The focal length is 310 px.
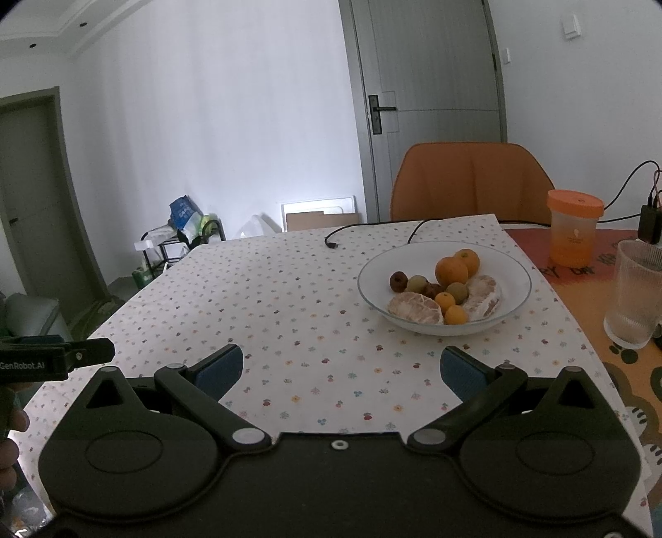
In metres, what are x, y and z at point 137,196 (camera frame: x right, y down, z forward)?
(-1.591, -0.611, 1.970)

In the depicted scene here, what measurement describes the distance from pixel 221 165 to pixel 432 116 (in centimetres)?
133.3

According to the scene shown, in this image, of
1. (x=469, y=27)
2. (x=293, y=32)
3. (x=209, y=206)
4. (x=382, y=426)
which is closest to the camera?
(x=382, y=426)

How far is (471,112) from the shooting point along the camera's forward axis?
1.459 m

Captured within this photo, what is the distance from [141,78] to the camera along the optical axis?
5.088 feet

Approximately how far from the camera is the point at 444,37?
1278mm

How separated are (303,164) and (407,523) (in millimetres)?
1869

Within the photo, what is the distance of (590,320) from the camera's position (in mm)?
274

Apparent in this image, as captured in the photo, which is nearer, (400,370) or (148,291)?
(400,370)

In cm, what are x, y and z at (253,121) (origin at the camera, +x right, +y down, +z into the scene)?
(-53.5, -93.3, 166.4)

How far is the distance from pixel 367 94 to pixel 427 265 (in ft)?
4.836

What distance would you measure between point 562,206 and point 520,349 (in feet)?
0.794

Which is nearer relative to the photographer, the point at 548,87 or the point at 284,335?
the point at 284,335

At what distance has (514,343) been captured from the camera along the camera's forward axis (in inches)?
10.72

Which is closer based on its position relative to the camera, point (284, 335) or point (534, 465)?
point (534, 465)

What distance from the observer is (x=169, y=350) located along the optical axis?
337 mm

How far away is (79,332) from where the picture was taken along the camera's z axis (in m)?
1.707

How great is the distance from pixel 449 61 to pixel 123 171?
7.900ft

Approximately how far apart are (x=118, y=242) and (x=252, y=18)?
208.4cm

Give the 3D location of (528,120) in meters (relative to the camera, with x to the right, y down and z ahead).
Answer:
(0.913, -0.751, 1.163)

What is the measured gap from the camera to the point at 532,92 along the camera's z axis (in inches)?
41.18

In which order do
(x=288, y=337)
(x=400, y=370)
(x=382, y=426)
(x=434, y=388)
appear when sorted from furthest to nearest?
(x=288, y=337) → (x=400, y=370) → (x=434, y=388) → (x=382, y=426)

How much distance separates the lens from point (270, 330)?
358mm
